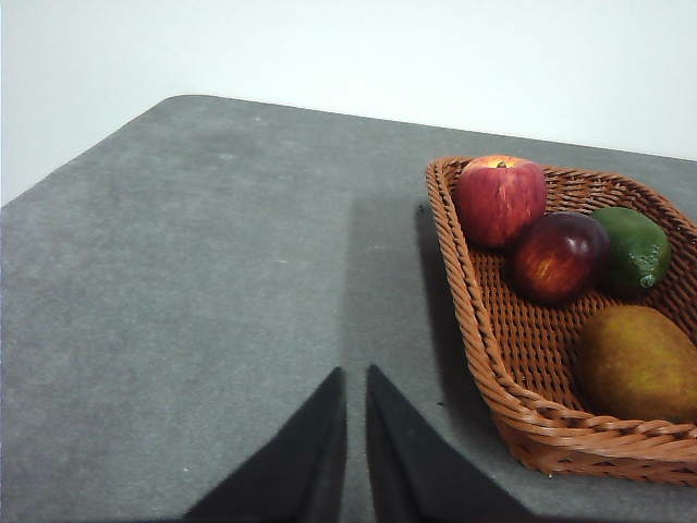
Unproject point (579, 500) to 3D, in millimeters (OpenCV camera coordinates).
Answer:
(104, 111, 231)

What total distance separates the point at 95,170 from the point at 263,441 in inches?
13.46

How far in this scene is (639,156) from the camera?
2.329 ft

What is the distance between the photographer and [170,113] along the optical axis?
2.045ft

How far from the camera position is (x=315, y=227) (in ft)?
1.374

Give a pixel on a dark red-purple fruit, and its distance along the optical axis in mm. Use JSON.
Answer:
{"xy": [560, 254], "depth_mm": 319}

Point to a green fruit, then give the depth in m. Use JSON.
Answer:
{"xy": [634, 247], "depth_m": 0.339}

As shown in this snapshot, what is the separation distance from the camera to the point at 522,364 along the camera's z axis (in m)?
0.292

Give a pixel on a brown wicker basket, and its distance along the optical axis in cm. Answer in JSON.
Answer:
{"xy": [491, 350], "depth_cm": 22.4}

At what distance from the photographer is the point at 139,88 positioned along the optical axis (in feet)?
2.233

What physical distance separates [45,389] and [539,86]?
2.190 feet

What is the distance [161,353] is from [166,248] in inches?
4.38

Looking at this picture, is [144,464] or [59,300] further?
[59,300]

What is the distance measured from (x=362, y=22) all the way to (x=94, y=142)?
41.6 cm

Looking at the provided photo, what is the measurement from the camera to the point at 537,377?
11.24 inches

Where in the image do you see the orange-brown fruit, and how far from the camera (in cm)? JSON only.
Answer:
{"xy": [636, 363], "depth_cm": 25.0}

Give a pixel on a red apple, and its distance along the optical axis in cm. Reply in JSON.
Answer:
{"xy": [501, 197], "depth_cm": 36.2}

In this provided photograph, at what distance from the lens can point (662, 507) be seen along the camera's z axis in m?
0.233

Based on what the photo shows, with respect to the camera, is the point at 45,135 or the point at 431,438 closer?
the point at 431,438

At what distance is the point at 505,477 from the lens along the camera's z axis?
23.6 centimetres

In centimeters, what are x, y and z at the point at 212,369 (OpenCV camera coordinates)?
(-7.9, 5.9, 27.1)
